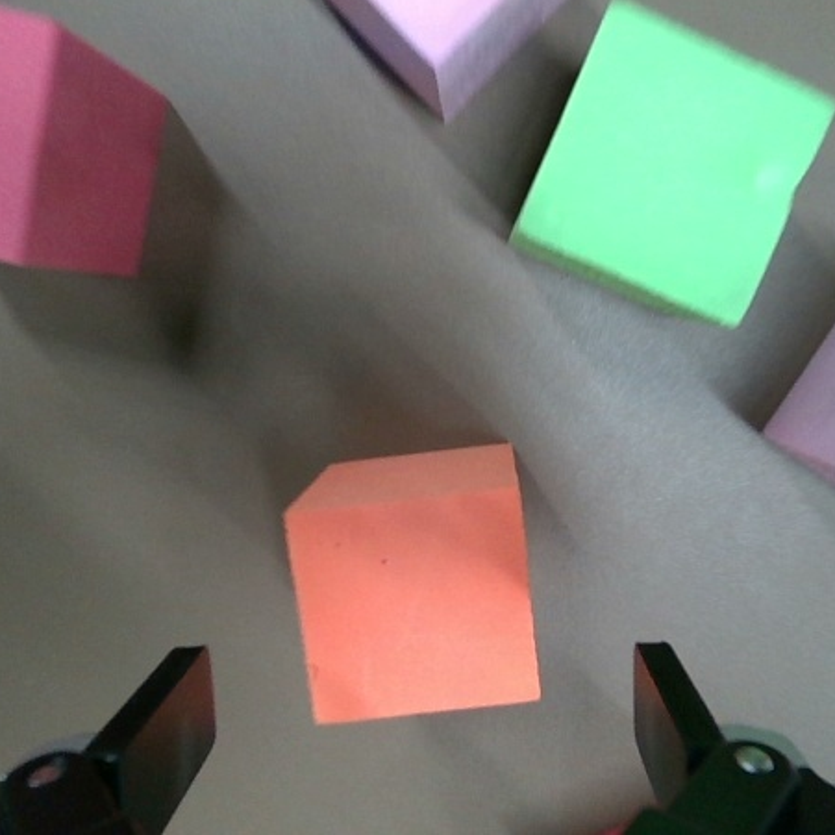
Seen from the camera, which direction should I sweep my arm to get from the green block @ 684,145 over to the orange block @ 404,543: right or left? left
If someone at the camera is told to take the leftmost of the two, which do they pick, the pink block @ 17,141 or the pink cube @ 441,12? the pink block
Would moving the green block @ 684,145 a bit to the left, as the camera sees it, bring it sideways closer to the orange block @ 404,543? yes
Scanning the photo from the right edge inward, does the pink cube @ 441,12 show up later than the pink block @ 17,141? no
